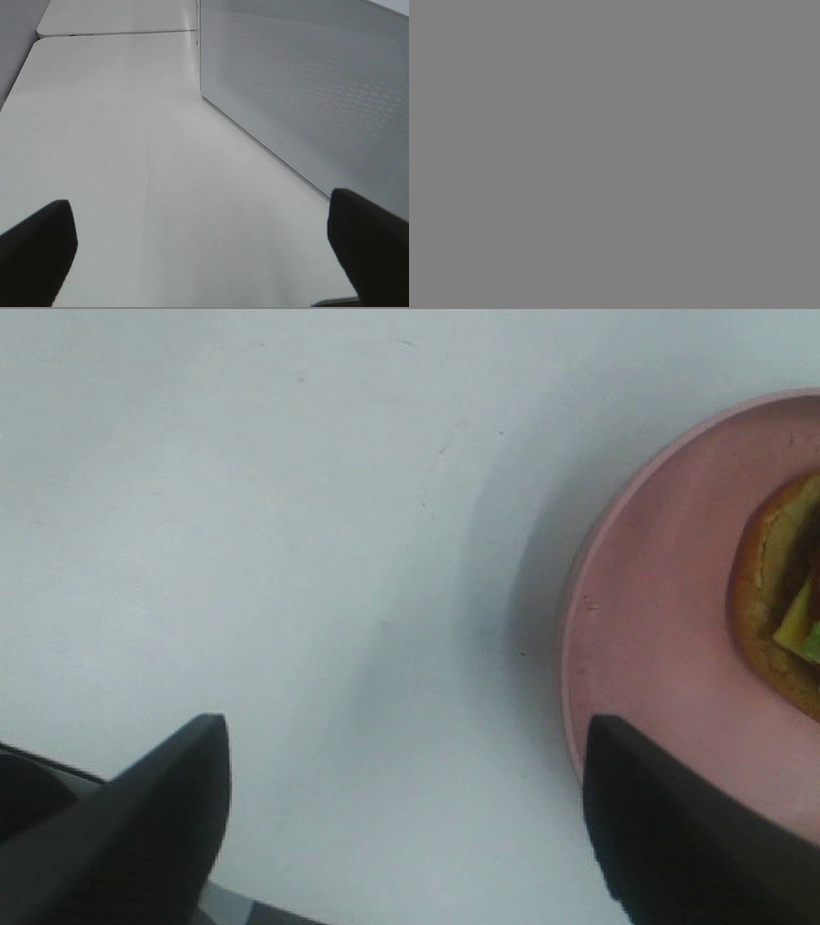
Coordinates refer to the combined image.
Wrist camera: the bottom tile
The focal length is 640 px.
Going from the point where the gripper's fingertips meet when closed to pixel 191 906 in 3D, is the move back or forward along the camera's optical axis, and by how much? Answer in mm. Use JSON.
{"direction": "back", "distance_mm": 19}

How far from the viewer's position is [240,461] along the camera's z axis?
23.7 centimetres

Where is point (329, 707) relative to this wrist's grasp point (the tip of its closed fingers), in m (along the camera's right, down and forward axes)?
(-0.031, 0.012, 0.122)

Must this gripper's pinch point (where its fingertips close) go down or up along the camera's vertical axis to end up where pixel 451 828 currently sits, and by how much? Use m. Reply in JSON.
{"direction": "down", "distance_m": 0.060}

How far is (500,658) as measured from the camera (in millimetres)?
252

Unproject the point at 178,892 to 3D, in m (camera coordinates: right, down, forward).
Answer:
(-0.034, 0.044, 0.095)

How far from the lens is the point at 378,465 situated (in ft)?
0.80

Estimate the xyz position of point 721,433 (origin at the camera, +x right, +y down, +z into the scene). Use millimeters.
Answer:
(118, -61, 246)

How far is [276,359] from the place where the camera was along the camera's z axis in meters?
0.24

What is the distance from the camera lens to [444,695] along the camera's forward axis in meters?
0.25

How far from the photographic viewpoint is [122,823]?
0.08 metres

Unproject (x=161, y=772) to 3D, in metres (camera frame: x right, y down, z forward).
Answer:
(-0.035, 0.025, 0.091)

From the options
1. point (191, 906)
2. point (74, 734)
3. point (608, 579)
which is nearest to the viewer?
point (191, 906)

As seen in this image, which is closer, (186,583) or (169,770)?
(169,770)

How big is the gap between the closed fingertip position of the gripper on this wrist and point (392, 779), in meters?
0.13

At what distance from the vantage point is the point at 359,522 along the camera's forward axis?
244 mm

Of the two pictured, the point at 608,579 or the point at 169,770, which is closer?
the point at 169,770

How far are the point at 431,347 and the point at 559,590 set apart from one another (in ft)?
0.35

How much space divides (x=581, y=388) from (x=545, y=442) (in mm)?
27

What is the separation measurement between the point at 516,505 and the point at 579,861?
0.473 feet

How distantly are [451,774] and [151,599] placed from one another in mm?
130

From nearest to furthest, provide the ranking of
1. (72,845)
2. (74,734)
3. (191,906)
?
1. (72,845)
2. (191,906)
3. (74,734)

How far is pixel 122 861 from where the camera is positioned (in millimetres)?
75

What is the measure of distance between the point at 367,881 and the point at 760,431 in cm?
23.0

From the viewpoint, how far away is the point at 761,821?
0.275 ft

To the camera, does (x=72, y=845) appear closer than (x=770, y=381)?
Yes

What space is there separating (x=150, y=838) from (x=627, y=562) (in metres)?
0.21
